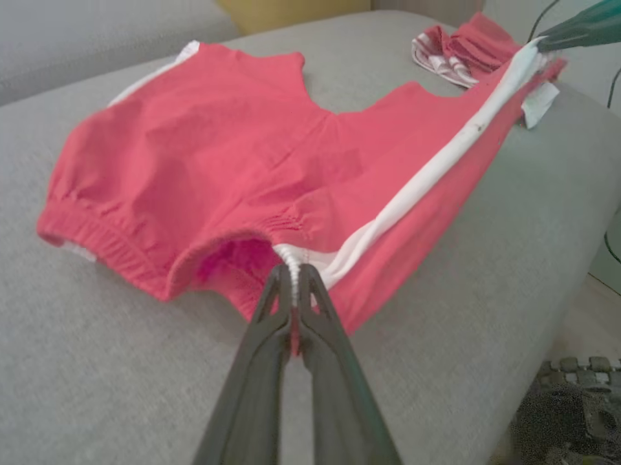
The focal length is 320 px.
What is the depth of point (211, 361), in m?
0.171
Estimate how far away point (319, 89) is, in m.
0.333
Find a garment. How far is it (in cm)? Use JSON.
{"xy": [216, 148], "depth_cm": 24.7}
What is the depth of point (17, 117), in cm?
27.8
